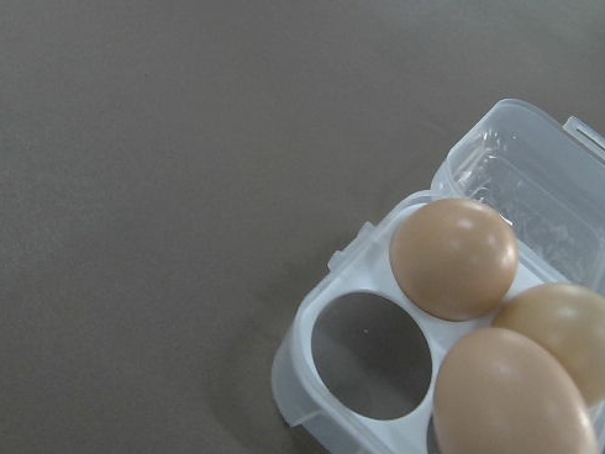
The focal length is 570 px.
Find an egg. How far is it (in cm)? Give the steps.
Location: (452, 252)
Endpoints: (412, 214), (499, 302)
Apparent span = √((499 - 412)² + (302 - 214)²) = 124 px
Physical span ≈ 4.1 cm
Depth = focal length · physical span / apparent span = 570 · 4.1 / 124 = 18.8 cm
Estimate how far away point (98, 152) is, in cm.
22.6
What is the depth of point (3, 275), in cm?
18.7
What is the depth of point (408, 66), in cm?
32.9
